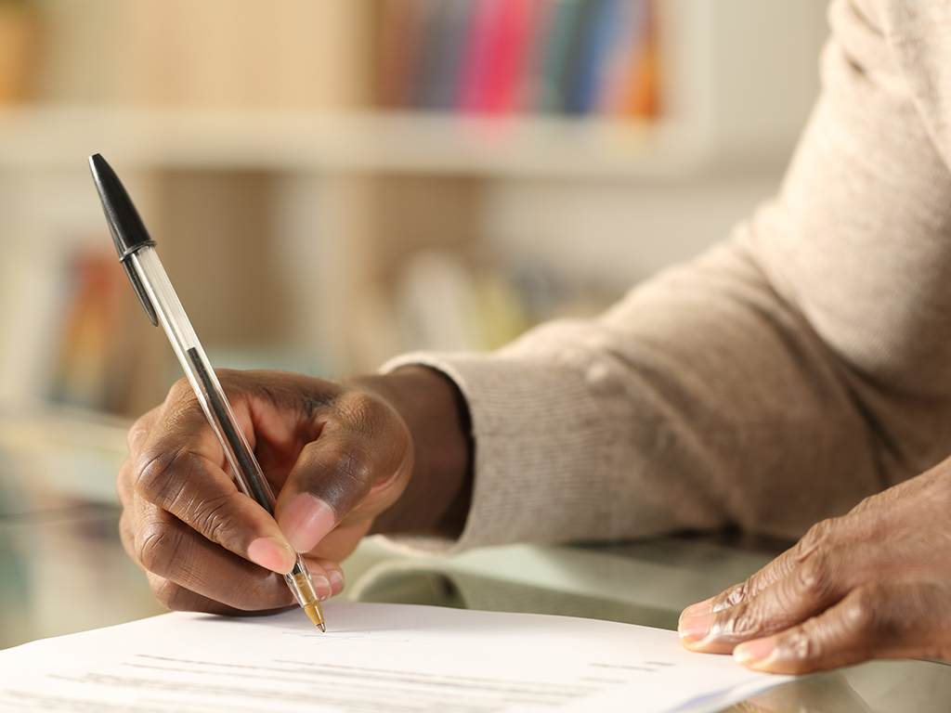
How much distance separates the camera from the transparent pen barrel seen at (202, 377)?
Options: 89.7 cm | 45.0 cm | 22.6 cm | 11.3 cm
45.0 cm
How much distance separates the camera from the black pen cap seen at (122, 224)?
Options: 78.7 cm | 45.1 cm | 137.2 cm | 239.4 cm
45.1 cm
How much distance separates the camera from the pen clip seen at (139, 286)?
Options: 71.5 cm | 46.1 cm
46.1 cm
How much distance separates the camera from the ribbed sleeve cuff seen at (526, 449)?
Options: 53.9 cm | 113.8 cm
53.9 cm
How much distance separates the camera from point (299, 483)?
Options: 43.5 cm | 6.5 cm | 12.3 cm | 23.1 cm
43.5 cm
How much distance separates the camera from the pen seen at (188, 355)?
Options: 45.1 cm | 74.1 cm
45.1 cm
